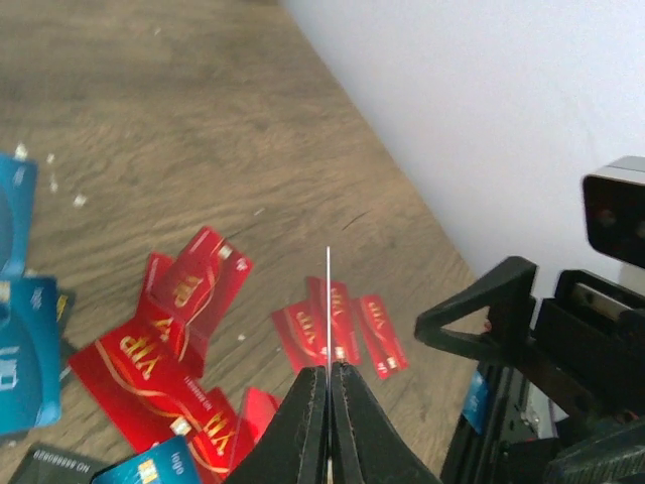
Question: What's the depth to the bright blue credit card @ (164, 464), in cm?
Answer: 23.1 cm.

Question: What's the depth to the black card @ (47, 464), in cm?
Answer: 19.9 cm.

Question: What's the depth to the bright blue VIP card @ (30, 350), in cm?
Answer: 21.4 cm.

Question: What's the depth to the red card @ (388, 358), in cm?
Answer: 41.2 cm.

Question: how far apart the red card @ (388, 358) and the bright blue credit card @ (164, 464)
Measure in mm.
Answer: 242 mm.

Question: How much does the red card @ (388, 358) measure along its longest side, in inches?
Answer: 3.4 in.

